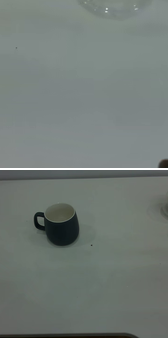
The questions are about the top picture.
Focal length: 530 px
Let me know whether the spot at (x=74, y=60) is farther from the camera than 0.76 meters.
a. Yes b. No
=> b. No
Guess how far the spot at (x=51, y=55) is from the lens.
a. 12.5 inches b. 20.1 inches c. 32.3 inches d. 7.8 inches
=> b. 20.1 inches
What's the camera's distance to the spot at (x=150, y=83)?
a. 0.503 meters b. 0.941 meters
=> a. 0.503 meters
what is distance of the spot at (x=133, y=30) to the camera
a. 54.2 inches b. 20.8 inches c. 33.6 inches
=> b. 20.8 inches
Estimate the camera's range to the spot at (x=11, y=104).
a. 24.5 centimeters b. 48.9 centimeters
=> b. 48.9 centimeters
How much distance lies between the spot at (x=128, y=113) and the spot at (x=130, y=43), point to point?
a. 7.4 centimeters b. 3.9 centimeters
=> a. 7.4 centimeters
